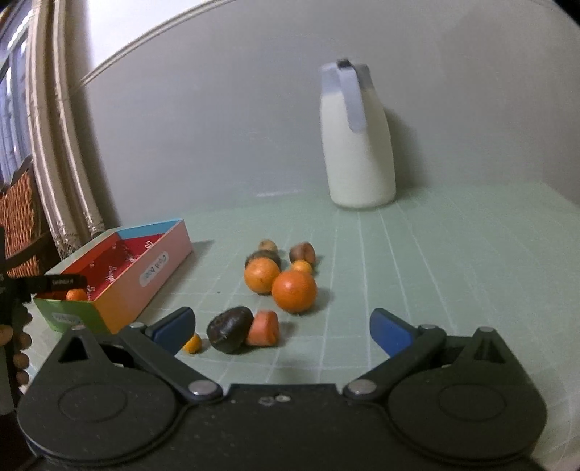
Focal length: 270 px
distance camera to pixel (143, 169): 69.9 cm
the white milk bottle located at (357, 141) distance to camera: 40.9 cm
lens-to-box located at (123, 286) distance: 27.2 cm
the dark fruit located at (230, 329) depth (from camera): 21.0 cm
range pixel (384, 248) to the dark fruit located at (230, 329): 22.3 cm
